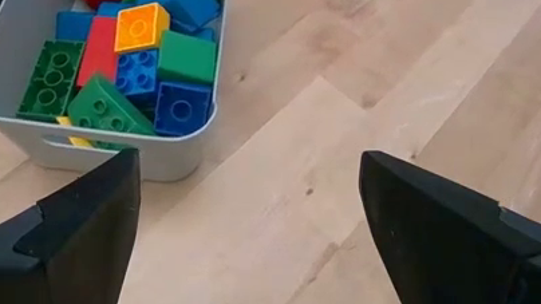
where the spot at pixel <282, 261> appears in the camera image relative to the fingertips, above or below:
below
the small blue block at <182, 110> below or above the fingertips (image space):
above
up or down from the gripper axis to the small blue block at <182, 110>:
down
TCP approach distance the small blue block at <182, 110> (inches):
7
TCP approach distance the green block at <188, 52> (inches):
8
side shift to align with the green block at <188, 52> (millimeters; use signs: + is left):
26
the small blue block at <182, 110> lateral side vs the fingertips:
left
